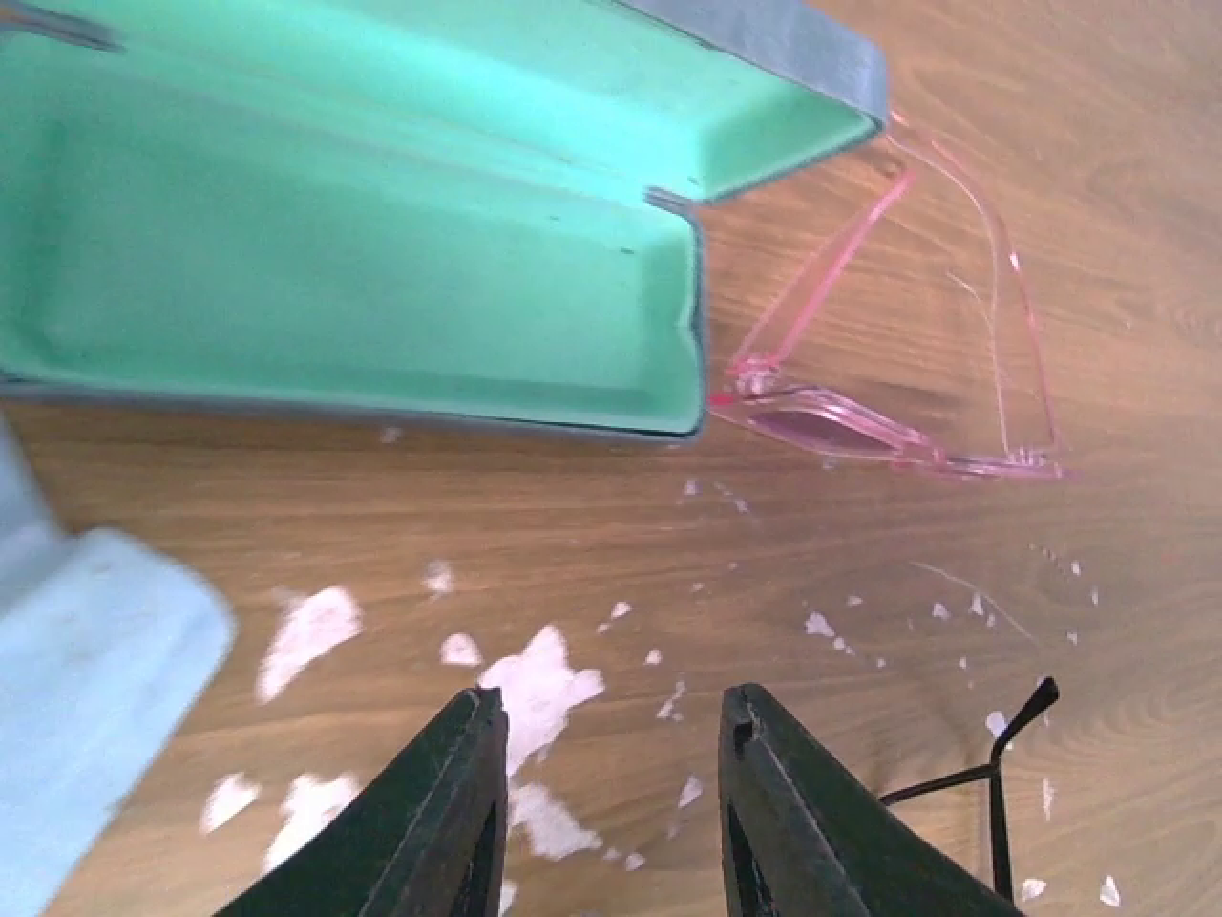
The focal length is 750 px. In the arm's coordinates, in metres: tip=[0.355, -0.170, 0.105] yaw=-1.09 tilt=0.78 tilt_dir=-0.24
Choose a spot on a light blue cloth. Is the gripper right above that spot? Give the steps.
Light blue cloth: at (117, 635)
Going straight down, the gripper lands at: (390, 653)
Offset right in the image ≈ -0.054 m
Offset up in the image ≈ 0.008 m
Image right, in the arm's axes = (cos(yaw), sin(yaw)) = (cos(-1.09), sin(-1.09)) = (0.462, -0.887)
Image up, in the arm's axes = (-sin(yaw), cos(yaw)) = (0.887, 0.462)
Move = offset right × image right + offset up × image up = -0.054 × (0.462, -0.887) + 0.008 × (0.887, 0.462) = (-0.018, 0.052) m
Goal = tip + move = (0.355, -0.170) + (-0.018, 0.052) = (0.337, -0.118) m
Distance to move = √((-0.018)² + 0.052²) = 0.055 m
Lined up (within 0.02 m)? 0.055 ≥ 0.02, so no
